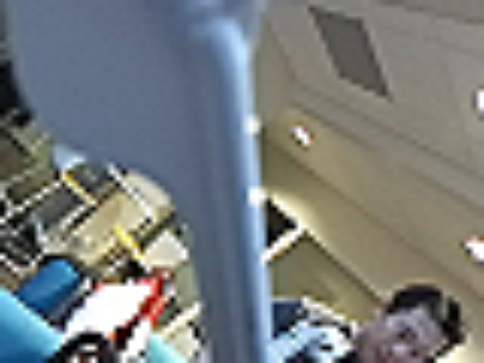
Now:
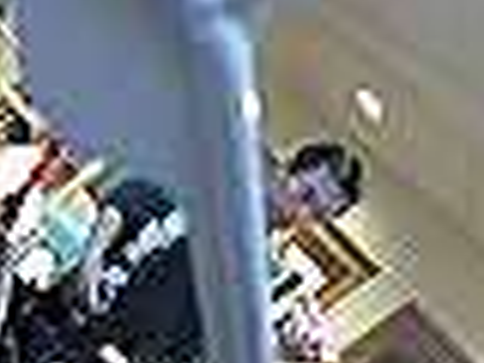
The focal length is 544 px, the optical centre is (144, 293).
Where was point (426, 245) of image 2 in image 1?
out of view
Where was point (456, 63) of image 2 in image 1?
out of view
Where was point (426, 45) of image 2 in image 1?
out of view
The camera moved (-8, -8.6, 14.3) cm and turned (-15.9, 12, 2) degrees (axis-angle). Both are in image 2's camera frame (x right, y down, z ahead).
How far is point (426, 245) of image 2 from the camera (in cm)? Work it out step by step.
Match in image 1: out of view, so can't triangulate
Depth by eye ≈ 383.1 cm
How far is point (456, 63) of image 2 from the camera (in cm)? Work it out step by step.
Match in image 1: out of view, so can't triangulate
Depth by eye ≈ 259.9 cm
